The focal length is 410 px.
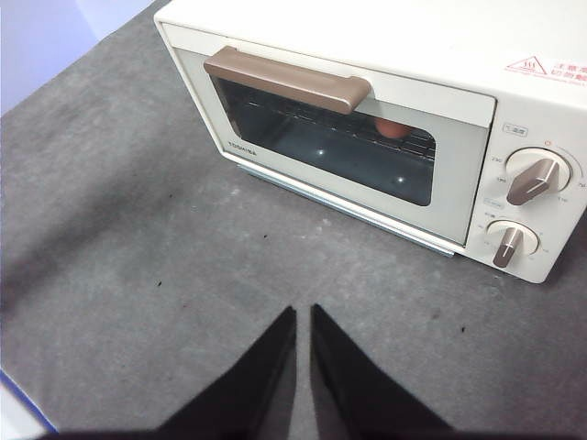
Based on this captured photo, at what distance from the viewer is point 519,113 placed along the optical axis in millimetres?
234

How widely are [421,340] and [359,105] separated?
0.672 ft

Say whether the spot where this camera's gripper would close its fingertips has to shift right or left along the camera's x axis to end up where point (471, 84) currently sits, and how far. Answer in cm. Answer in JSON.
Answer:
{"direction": "right", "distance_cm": 9.7}

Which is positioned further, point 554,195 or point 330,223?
point 330,223

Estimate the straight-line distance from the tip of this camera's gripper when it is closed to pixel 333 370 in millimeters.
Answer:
41

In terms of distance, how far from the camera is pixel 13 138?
2.138 ft

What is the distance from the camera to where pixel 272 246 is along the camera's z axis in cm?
44.4

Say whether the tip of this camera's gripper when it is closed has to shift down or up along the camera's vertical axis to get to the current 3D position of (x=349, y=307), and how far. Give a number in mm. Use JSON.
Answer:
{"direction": "down", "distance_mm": 54}

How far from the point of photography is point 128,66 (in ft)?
2.344

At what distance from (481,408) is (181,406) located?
0.248 meters

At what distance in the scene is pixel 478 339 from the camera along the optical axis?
34.9 cm

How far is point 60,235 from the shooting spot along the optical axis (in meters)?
0.511

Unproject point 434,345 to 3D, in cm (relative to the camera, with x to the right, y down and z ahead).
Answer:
(11.4, 10.8, 35.3)

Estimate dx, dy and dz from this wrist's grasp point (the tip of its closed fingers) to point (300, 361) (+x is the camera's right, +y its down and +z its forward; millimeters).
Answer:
(-1, 97, 242)

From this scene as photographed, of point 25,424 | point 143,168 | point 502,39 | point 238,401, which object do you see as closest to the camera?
point 238,401

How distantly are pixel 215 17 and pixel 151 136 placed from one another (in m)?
0.291

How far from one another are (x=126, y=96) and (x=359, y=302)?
51.1 cm

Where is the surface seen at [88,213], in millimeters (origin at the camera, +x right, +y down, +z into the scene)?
(-268, -7, 525)

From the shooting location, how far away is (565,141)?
0.756 ft

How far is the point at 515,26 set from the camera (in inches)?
10.23

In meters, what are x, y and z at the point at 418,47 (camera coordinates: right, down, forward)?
(0.075, -0.110, 0.266)

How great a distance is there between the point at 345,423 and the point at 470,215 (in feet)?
0.948

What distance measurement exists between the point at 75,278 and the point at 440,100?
424 millimetres

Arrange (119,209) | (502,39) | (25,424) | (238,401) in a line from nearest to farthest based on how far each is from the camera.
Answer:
1. (238,401)
2. (502,39)
3. (25,424)
4. (119,209)

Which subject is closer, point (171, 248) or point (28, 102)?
point (171, 248)

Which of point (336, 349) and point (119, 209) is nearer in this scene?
point (336, 349)

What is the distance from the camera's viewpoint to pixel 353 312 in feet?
1.258
